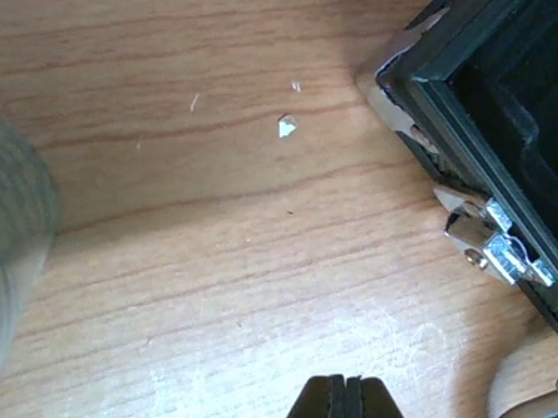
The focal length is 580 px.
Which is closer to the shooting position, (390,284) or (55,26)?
(55,26)

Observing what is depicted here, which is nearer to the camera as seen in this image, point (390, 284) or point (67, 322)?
point (67, 322)

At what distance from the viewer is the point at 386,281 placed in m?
0.14

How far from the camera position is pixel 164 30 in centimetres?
11.8

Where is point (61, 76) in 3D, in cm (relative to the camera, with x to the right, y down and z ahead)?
(-4.1, -2.5, 11.4)

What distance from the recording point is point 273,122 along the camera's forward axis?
5.02 inches

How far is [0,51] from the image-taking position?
0.11m

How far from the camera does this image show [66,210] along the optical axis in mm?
120

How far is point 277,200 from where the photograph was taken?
13.2 cm

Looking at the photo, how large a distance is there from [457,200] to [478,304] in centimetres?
4.4

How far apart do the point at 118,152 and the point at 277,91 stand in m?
0.04

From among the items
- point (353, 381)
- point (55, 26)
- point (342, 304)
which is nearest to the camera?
point (353, 381)

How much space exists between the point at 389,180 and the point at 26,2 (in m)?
0.08

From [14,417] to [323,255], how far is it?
0.240 ft

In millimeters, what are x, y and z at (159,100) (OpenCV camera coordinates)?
(-24, -22, 120)

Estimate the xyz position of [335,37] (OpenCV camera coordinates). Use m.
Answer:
(0.013, -0.038, 0.127)

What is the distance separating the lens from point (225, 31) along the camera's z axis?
12.1 cm

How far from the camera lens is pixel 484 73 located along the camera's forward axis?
0.10m

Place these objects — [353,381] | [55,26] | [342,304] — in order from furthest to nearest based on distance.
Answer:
1. [342,304]
2. [55,26]
3. [353,381]

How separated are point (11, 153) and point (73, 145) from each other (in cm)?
2.0

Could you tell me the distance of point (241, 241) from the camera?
13.1cm

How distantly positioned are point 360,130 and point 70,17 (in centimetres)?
6.4
